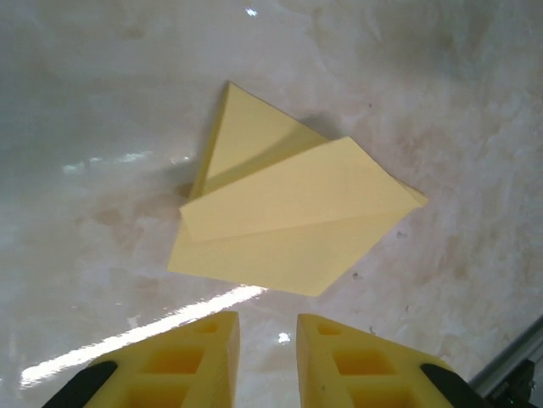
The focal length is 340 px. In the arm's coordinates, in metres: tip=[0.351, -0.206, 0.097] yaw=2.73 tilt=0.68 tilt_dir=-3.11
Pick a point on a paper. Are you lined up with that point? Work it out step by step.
Paper: pixel (289, 204)
Going straight down, the gripper lands at: (167, 254)
Gap right in the picture ~ 0.071 m
Gap up in the picture ~ 0.018 m
Picture right, in the arm's axes = (cos(yaw), sin(yaw)) = (cos(2.73), sin(2.73)) = (-0.916, 0.400)
Picture up, in the arm's axes = (-sin(yaw), cos(yaw)) = (-0.400, -0.916)
Move = gap right * picture right + gap up * picture up = 0.071 * (-0.916, 0.400) + 0.018 * (-0.400, -0.916) = (-0.072, 0.012) m
Target = tip + move = (0.351, -0.206) + (-0.072, 0.012) = (0.279, -0.194) m
Distance to move = sqrt((-0.072)**2 + 0.012**2) = 0.073 m
Lined up (within 0.02 m)? 0.073 >= 0.02, so no
